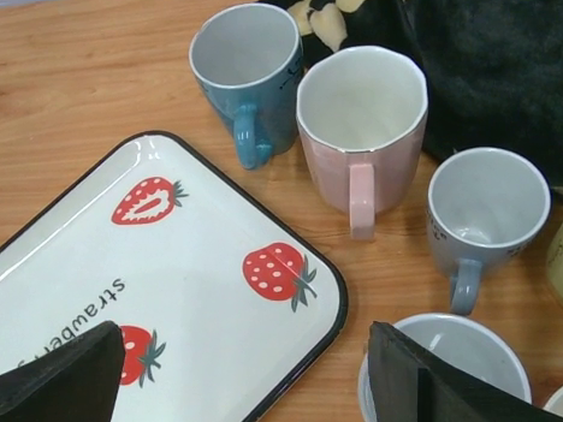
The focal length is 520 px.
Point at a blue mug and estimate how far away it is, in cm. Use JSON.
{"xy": [246, 42], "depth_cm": 39.5}
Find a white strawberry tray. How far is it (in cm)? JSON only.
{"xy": [158, 253], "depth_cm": 43.2}
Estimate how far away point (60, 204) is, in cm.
45.6
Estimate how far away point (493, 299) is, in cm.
36.9
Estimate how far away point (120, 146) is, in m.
0.467
